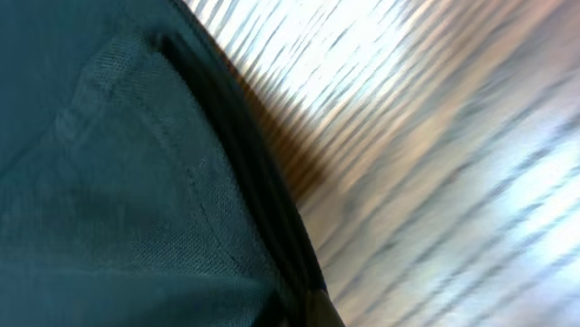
(1) I'd like the distance from the camera to the hem located at [218, 182]. [cm] Reply in plain English.
Solution: The hem located at [218, 182] sits about 13.2 cm away.
(2) Given the spot at [312, 131] and the spot at [35, 261], return the one farther from the camera. Reply in plain English.
Solution: The spot at [35, 261] is farther.
(3) Estimate the camera's range to the spot at [189, 169]. [cm] Reply in plain English.
Solution: Looks like 13.2 cm.
(4) Say the depth of the spot at [433, 38]. [cm] Reply in plain English.
Solution: Depth: 10.3 cm.
(5) Estimate depth: the spot at [126, 189]. [cm] Reply in plain English.
Solution: Looks like 13.9 cm.
(6) What's nearer the camera in this picture, the spot at [99, 234] or the spot at [281, 80]? Reply in plain English.
Solution: It looks like the spot at [281, 80] is nearer.
